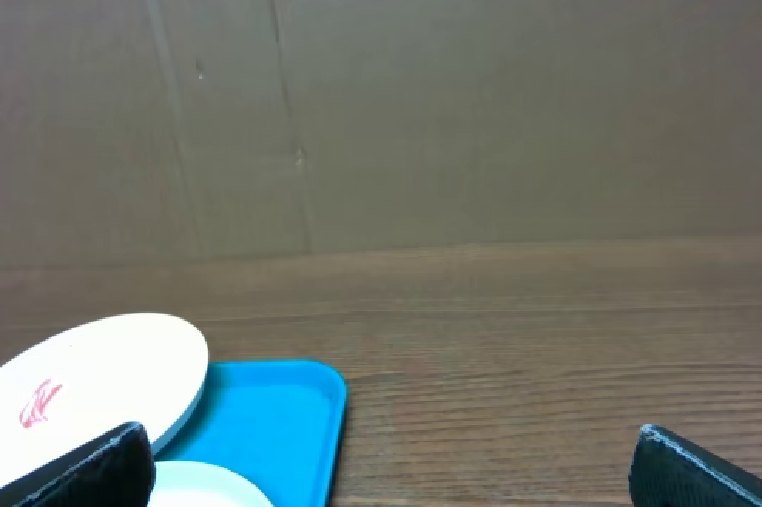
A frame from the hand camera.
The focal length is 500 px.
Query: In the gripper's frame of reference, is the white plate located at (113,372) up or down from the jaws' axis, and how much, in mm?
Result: down 186 millimetres
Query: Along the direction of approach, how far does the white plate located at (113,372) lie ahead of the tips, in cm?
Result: ~27.6 centimetres
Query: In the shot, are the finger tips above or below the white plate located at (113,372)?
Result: below
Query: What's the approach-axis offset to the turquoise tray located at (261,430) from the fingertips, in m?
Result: ~0.206 metres
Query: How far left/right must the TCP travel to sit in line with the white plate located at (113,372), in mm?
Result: left 237 millimetres
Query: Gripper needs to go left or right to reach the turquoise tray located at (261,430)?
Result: left
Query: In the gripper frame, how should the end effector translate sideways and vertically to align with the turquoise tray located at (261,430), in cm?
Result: left 9.3 centimetres and down 18.5 centimetres
